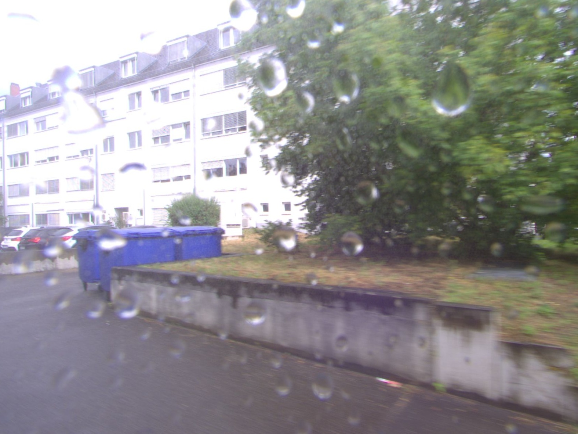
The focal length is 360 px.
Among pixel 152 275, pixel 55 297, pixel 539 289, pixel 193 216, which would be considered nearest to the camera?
pixel 539 289

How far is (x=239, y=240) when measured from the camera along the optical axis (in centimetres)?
1639

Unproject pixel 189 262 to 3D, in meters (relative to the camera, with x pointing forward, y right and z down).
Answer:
(6.80, -1.82, 0.82)

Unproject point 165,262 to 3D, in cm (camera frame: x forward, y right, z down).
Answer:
(699, -233, 82)

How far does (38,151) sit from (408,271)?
43232mm

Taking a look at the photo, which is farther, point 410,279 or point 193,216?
point 193,216

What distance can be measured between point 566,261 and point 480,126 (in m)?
2.99

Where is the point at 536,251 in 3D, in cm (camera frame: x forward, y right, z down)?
(616, 444, 59)

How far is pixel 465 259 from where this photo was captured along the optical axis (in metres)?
6.35

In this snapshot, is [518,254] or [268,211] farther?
[268,211]

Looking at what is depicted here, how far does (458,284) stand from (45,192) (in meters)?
42.6

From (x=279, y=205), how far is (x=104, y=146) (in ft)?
62.3

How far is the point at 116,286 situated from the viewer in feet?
20.6

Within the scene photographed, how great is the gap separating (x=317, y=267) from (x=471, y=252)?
11.0 ft

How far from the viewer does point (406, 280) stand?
4.40 meters

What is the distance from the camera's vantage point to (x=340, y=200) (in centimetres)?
856

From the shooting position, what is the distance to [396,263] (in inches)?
237

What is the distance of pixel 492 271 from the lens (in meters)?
4.97

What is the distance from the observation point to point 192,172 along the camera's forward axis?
27.3m

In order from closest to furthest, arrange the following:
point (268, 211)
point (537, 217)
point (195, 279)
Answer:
point (195, 279) < point (537, 217) < point (268, 211)

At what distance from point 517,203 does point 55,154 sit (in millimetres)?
41215

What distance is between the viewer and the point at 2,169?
41.6 m

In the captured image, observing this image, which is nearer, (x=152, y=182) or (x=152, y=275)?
(x=152, y=275)
